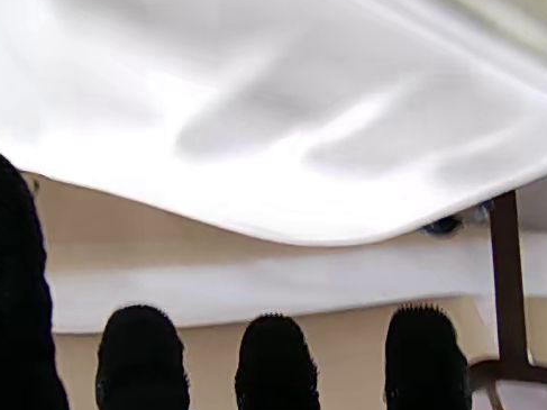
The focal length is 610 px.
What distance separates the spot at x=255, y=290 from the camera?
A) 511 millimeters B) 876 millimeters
A
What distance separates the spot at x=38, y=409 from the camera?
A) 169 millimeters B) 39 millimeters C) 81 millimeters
C
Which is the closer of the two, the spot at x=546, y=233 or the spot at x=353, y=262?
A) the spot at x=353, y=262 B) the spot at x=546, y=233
A
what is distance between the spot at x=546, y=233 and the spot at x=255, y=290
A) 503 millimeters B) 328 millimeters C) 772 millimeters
B
